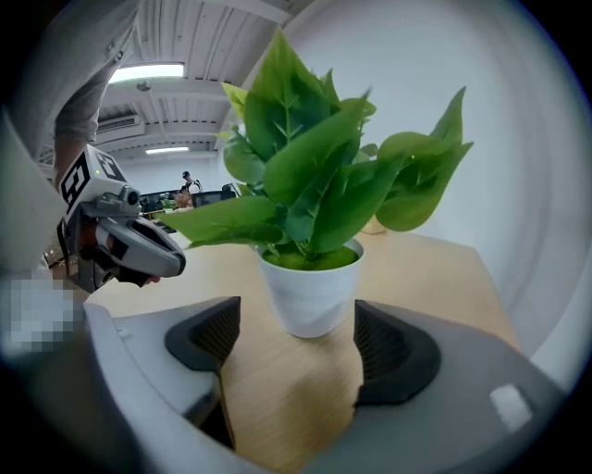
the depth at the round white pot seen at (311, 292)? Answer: 102 mm.
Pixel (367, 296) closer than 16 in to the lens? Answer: Yes.
